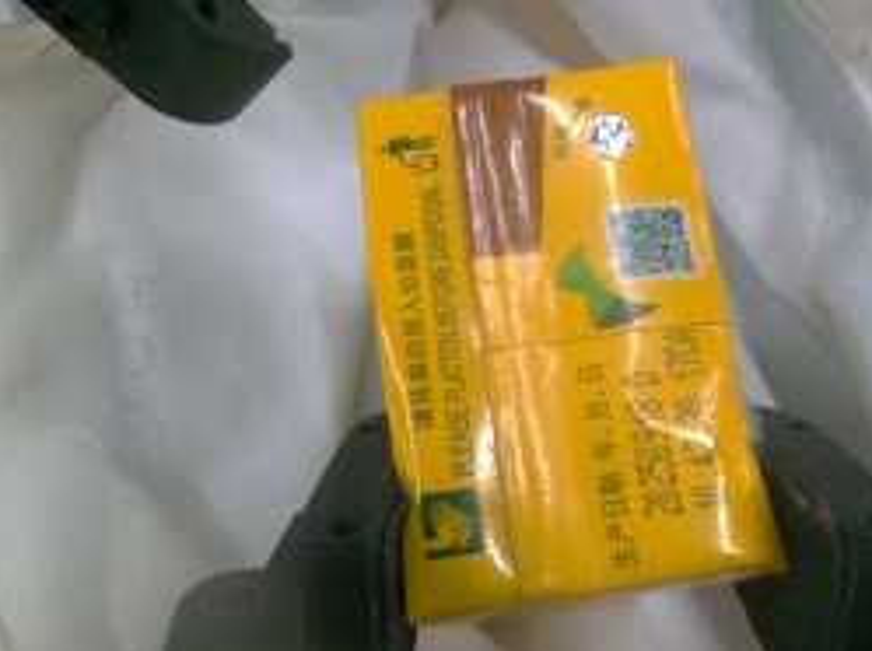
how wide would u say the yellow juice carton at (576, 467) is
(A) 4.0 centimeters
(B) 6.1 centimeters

A

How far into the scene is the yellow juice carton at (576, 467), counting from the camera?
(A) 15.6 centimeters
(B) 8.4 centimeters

B

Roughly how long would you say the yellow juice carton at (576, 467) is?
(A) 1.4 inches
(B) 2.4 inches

B

